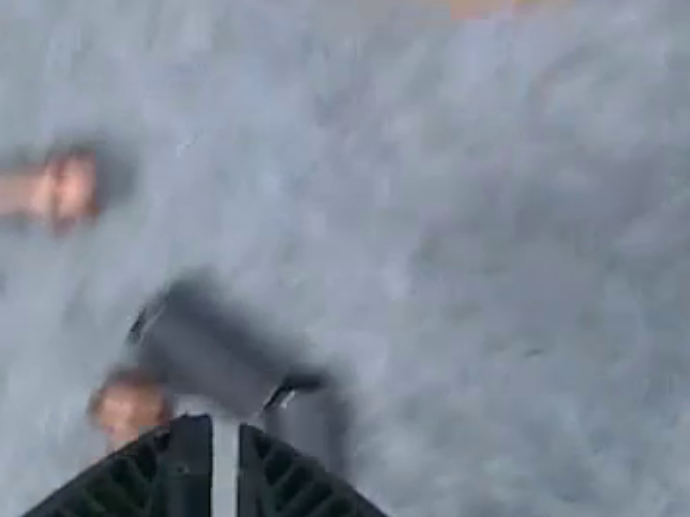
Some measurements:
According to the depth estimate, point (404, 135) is 0.217 m from the camera.
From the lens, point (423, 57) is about 0.215 m away.
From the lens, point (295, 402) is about 0.205 m away.
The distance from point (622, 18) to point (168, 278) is 0.128 m.
